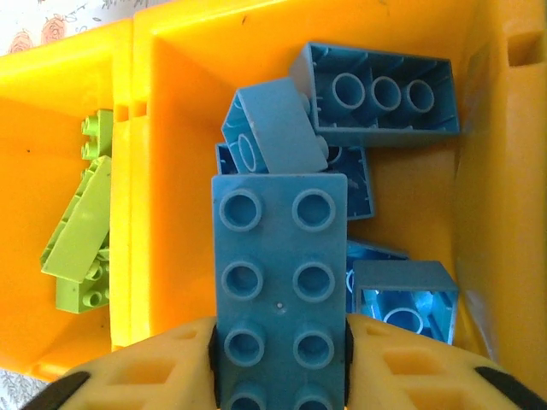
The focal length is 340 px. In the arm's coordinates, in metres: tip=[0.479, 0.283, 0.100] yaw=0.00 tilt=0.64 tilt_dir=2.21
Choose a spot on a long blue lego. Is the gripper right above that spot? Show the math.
Long blue lego: at (280, 273)
Where the gripper would land: (280, 331)
Error right in the picture ~ 0.007 m
Error up in the picture ~ 0.019 m
Picture right, in the arm's axes = (cos(yaw), sin(yaw)) = (cos(0.00), sin(0.00)) = (1.000, 0.000)
Picture up, in the arm's axes = (-sin(yaw), cos(yaw)) = (0.000, 1.000)
Move = error right * picture right + error up * picture up = 0.007 * (1.000, 0.000) + 0.019 * (0.000, 1.000) = (0.007, 0.019) m
Goal = tip + move = (0.479, 0.283) + (0.007, 0.019) = (0.486, 0.302) m
Length of the move = sqrt(0.007**2 + 0.019**2) = 0.02025 m
Lined up (within 0.02 m)? 0.02025 >= 0.02, so no
